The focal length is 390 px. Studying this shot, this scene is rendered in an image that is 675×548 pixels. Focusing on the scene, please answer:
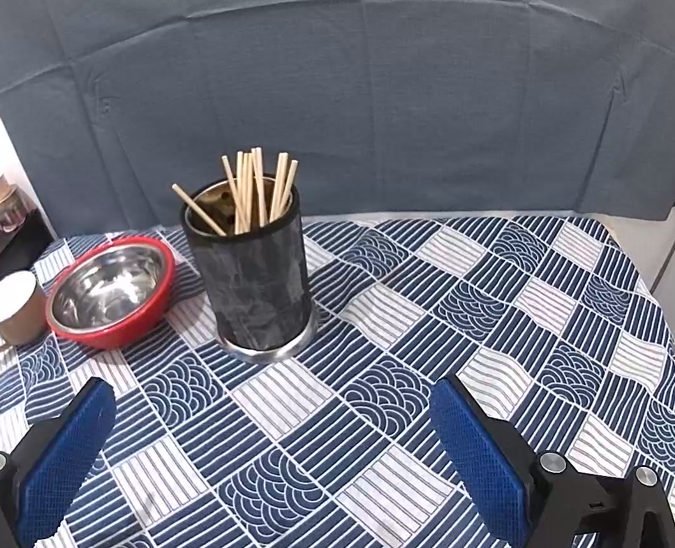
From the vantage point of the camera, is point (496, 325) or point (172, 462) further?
point (496, 325)

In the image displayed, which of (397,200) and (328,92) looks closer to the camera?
(328,92)

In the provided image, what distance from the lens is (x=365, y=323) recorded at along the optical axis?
43.5cm

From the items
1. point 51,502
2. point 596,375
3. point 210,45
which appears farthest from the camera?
point 210,45

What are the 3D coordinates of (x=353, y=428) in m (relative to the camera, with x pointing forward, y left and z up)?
(0.345, -0.018, -0.142)

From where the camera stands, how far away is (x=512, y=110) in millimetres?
457

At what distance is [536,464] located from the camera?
71 millimetres

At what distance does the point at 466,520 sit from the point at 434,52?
48.5 cm

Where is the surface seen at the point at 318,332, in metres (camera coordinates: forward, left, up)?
(0.432, 0.020, -0.065)

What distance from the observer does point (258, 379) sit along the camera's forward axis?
38.6 cm

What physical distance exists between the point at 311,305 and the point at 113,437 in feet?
0.83

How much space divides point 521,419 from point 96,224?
0.69 m

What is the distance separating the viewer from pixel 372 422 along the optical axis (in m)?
0.35

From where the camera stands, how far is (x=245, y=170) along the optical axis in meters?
0.37

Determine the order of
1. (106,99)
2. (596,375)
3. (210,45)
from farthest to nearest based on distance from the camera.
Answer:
(106,99) > (210,45) > (596,375)

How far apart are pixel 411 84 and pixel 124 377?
0.49 m

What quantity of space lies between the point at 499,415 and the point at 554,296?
0.20 metres

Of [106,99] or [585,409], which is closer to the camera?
[585,409]

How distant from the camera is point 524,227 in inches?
21.05

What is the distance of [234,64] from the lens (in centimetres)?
41.9

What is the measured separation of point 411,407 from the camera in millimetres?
358

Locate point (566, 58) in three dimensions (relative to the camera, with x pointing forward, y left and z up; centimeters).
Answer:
(39.7, -31.8, 27.4)

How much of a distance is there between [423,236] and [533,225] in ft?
0.58
